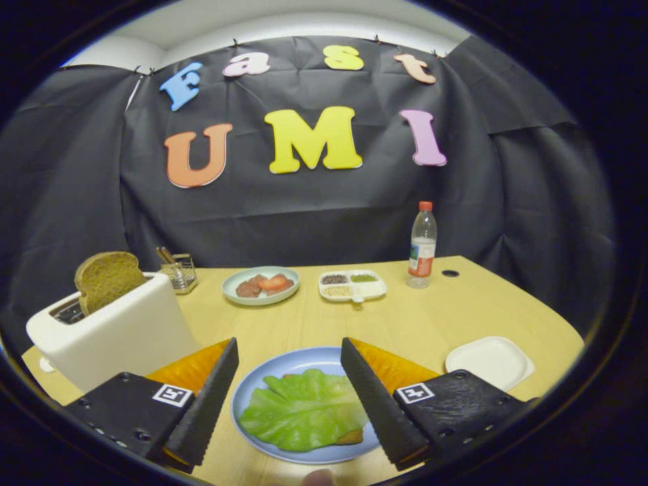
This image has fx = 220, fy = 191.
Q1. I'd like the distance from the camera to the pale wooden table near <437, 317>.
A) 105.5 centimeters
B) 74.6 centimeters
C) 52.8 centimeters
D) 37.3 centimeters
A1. D)

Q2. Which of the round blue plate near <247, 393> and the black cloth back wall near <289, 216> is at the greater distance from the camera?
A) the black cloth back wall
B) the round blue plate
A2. A)

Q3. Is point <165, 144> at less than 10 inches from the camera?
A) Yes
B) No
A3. B)

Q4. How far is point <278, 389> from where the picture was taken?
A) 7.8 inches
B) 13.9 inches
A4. A)

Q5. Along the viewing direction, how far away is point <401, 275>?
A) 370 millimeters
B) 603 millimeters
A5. B)

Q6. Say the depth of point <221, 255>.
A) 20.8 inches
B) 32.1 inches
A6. B)

